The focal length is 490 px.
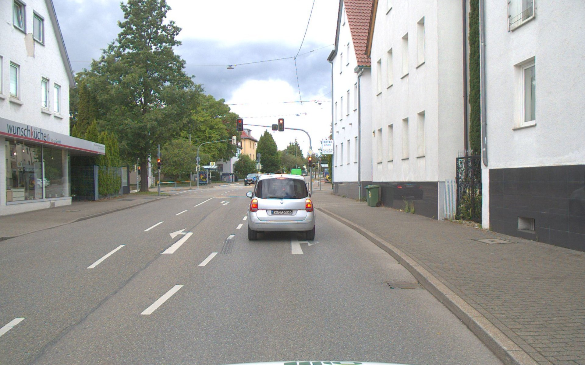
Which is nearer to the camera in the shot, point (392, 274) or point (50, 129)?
point (392, 274)

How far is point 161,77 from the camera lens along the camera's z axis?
45572mm

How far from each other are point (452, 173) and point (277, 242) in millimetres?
6779

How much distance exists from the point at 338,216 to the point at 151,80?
123 ft

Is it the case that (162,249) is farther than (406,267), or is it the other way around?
(162,249)

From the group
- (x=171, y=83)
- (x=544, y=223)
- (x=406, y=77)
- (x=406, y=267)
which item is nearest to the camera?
(x=406, y=267)

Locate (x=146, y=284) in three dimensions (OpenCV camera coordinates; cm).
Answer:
(-216, 144, 704)

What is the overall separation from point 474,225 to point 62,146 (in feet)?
64.7

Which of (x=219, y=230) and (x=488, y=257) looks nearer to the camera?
(x=488, y=257)

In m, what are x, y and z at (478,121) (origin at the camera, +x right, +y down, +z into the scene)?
(4.98, -1.53, 13.52)

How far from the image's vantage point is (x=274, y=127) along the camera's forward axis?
41.3m

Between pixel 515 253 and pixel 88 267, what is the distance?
7.65 m

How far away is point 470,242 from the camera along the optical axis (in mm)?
10625

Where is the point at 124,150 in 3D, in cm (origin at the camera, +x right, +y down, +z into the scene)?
(-1442, -235, 4105)

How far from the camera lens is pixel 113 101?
135ft

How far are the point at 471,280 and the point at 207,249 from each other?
223 inches

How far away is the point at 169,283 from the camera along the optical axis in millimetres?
7161

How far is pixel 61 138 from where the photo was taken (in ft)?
78.8

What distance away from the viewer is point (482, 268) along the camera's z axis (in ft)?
25.5

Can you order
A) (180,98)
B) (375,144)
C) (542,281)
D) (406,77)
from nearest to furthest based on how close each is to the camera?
(542,281) < (406,77) < (375,144) < (180,98)

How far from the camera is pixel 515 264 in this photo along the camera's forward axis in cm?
796

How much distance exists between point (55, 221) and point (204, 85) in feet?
93.7

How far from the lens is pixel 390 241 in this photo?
11064 mm
